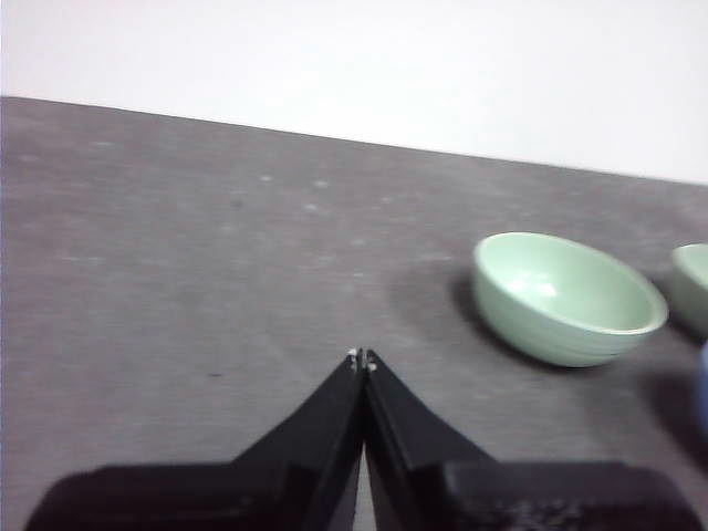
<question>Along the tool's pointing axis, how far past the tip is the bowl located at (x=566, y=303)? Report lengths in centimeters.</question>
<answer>27.6 centimeters</answer>
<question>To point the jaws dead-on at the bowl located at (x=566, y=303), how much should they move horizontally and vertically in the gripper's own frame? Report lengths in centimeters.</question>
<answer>17.4 centimeters to the right and 10.8 centimeters down</answer>
